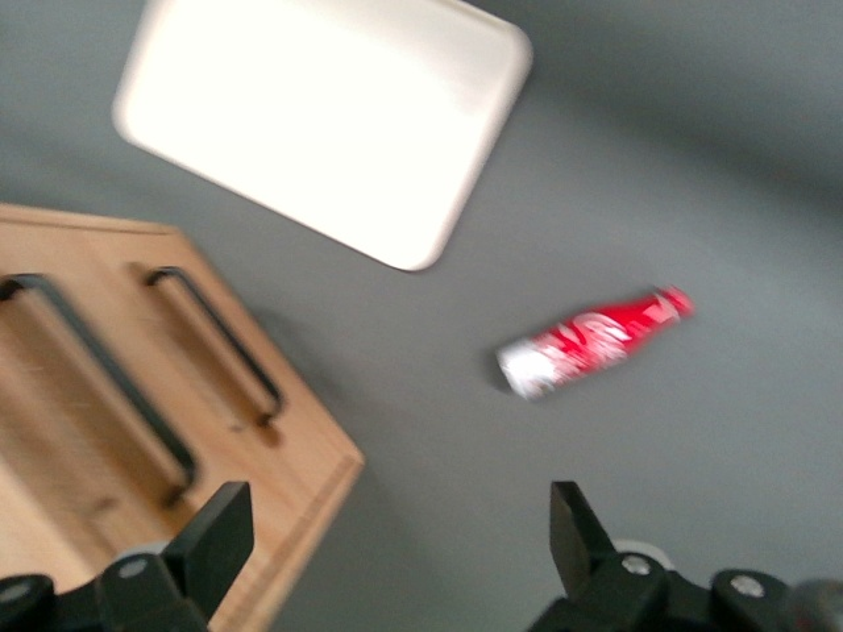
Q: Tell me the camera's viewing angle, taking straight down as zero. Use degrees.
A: 9
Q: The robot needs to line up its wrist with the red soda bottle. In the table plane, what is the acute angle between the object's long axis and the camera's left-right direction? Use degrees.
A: 24
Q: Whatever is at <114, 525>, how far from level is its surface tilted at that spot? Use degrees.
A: 88
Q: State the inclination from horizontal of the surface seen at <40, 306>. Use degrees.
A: 31
